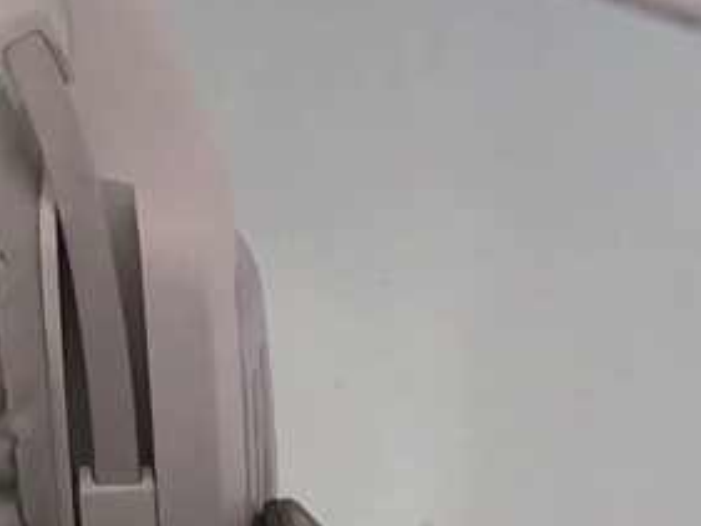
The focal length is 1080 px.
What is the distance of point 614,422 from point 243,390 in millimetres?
294

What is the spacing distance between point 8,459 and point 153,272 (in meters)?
0.029

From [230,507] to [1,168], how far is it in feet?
0.169

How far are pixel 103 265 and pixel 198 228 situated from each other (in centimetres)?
1.3

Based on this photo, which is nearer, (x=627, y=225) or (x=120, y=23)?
(x=120, y=23)

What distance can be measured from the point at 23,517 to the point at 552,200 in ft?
1.044

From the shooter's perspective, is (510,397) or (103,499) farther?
(510,397)

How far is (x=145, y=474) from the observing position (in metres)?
0.124

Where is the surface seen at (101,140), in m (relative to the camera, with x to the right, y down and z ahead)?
(-0.032, -0.016, 0.136)

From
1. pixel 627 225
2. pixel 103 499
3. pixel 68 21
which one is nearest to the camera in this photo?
pixel 103 499

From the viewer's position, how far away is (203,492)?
0.125 metres

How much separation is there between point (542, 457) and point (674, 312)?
8.0cm

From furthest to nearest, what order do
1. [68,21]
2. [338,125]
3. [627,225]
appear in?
[627,225] → [338,125] → [68,21]

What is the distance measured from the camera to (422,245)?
0.388m

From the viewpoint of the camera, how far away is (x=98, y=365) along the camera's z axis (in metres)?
0.124

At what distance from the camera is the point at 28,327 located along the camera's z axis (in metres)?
0.124

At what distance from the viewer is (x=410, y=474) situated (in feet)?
1.197

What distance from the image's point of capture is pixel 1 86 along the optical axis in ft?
0.462

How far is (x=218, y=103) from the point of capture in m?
0.370

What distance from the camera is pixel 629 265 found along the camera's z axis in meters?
0.422

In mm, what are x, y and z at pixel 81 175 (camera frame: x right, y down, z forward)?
(-33, -11, 132)

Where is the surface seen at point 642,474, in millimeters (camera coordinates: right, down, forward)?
(102, 77, 403)
